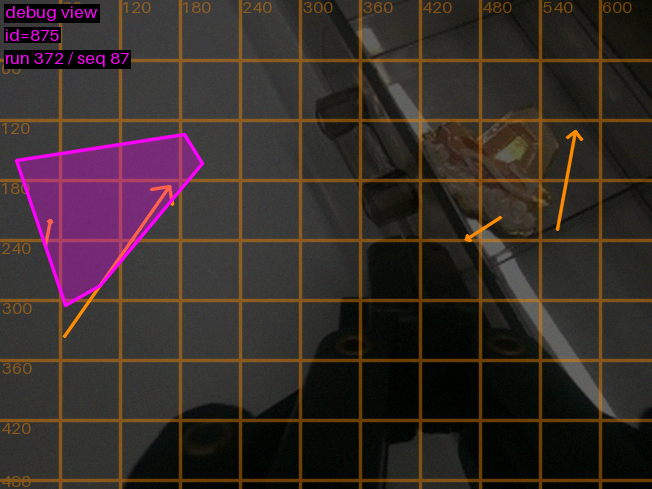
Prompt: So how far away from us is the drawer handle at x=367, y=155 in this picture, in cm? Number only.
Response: 10.5

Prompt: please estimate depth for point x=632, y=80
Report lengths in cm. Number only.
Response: 13.6

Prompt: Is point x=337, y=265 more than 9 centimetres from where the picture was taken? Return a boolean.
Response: true

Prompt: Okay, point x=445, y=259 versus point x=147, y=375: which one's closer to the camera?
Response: point x=445, y=259

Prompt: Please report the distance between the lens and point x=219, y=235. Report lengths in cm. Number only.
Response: 11.6

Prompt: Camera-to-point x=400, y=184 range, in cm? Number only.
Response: 9.7

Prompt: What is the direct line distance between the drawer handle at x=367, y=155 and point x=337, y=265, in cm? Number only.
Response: 2.9

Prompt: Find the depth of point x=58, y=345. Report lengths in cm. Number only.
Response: 10.6

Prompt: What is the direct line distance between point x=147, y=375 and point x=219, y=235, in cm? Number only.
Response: 3.7

